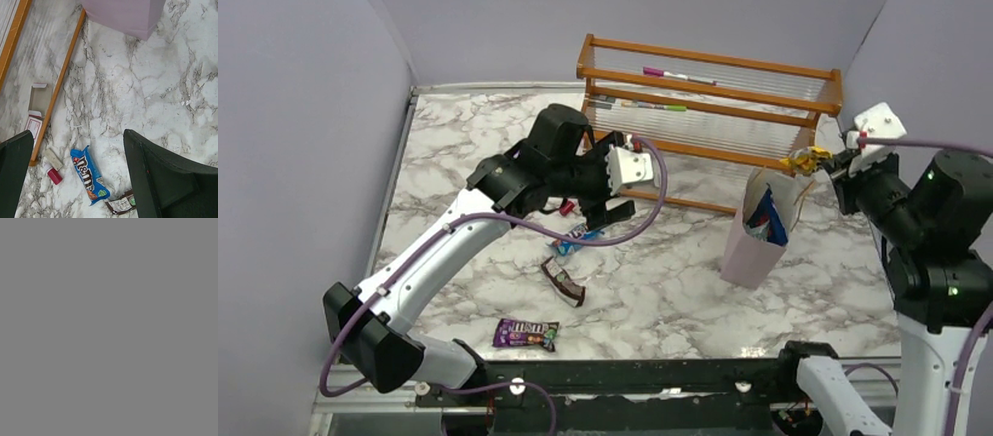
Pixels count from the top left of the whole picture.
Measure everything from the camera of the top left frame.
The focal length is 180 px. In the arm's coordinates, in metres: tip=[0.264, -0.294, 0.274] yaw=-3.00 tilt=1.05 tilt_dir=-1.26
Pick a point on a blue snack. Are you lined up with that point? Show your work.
Blue snack: at (89, 174)
Where the gripper would land if lowered straight down: (114, 136)
Gap right in the image ≈ -0.047 m
Gap up in the image ≈ -0.076 m
Image right, in the arm's axes = (cos(yaw), sin(yaw)) = (cos(-3.00), sin(-3.00)) = (-0.990, -0.141)
Image up, in the arm's axes = (-sin(yaw), cos(yaw)) = (0.141, -0.990)
Move = gap right × image right + gap up × image up = -0.047 × (-0.990, -0.141) + (-0.076) × (0.141, -0.990) = (0.036, 0.082) m
Goal = tip + move = (0.264, -0.294) + (0.036, 0.082) = (0.300, -0.212) m
Length of the move = √(0.036² + 0.082²) = 0.090 m
Lined up (within 0.02 m)? 0.090 ≥ 0.02, so no
